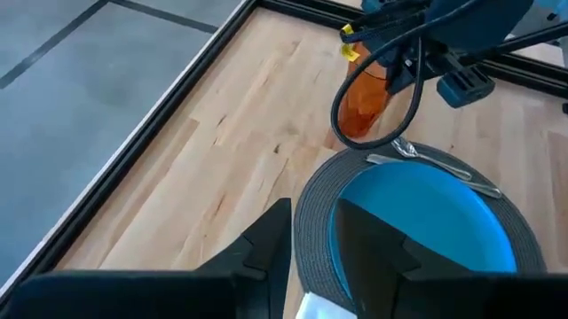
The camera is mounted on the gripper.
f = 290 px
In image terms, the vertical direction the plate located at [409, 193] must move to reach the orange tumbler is up.
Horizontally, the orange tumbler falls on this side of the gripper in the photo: right
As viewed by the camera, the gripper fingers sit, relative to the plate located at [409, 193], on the left.
